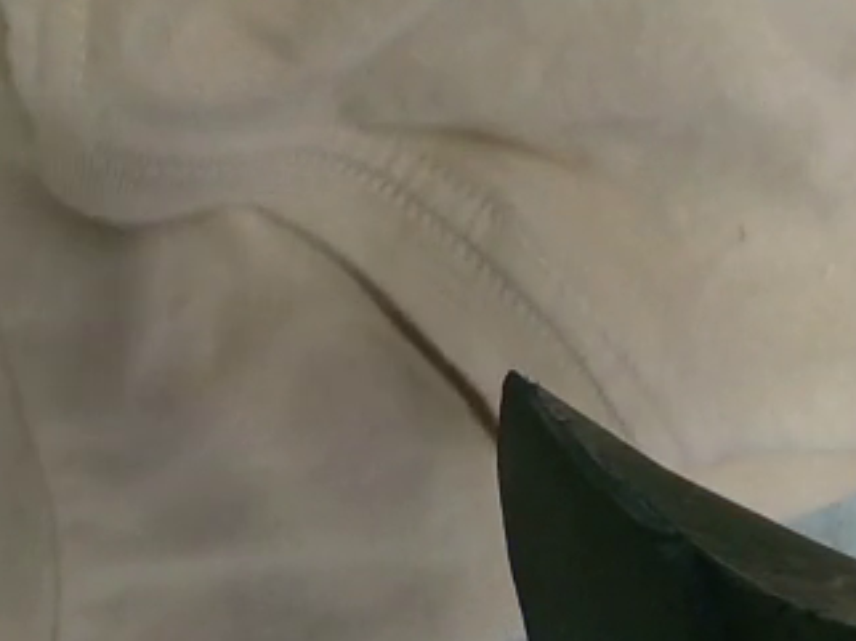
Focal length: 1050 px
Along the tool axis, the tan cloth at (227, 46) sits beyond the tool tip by three centimetres.
